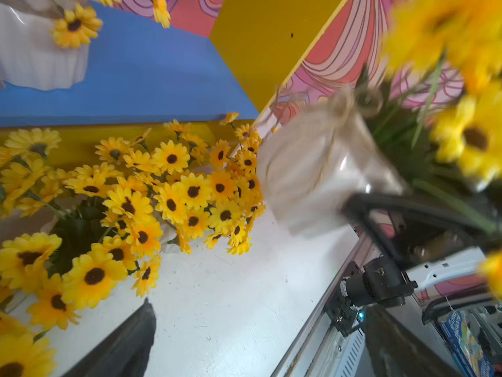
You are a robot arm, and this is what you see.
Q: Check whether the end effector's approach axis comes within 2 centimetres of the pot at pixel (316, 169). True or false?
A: false
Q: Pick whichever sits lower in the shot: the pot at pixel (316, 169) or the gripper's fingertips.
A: the gripper's fingertips
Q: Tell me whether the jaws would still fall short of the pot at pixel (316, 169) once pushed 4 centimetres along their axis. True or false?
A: true
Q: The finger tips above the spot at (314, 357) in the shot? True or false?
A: true
